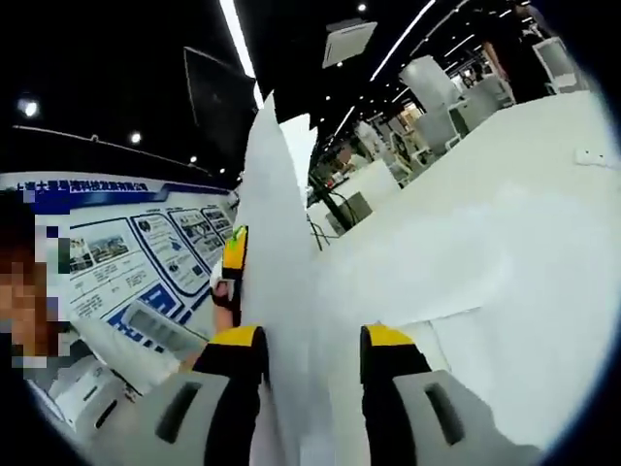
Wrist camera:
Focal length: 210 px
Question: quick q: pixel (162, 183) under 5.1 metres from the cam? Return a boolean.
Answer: True

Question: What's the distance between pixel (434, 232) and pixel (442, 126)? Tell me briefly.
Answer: Best guess: 2.09 metres.

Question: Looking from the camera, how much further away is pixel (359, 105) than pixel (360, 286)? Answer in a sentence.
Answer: Pixel (359, 105) is 4.86 metres farther back.

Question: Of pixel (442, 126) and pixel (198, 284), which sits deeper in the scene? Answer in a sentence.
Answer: The farther one is pixel (198, 284).

